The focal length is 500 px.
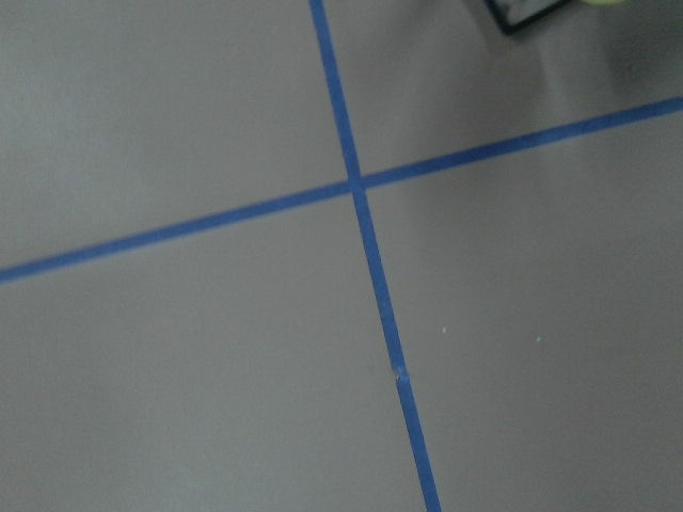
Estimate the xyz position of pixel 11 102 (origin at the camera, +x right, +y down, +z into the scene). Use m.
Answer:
(-0.250, -0.118, 0.374)

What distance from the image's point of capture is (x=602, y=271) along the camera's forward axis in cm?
34.8

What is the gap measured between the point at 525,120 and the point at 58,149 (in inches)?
13.54

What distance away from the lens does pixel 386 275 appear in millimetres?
356

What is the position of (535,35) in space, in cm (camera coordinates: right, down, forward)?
(13.7, -15.9, 35.3)

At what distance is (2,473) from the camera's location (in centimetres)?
36.9

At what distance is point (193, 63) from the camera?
366 millimetres

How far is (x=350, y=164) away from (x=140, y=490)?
284mm

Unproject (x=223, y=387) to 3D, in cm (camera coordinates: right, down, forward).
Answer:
(-8.6, 9.4, 36.1)

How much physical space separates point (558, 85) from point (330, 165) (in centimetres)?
17.1

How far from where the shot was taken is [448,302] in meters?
0.354

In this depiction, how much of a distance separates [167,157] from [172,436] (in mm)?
205

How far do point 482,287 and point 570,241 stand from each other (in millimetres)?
69

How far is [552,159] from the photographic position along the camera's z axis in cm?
35.1

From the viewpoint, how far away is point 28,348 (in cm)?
37.0

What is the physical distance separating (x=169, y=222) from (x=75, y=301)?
0.301 ft

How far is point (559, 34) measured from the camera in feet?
1.155

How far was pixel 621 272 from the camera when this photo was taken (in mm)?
348
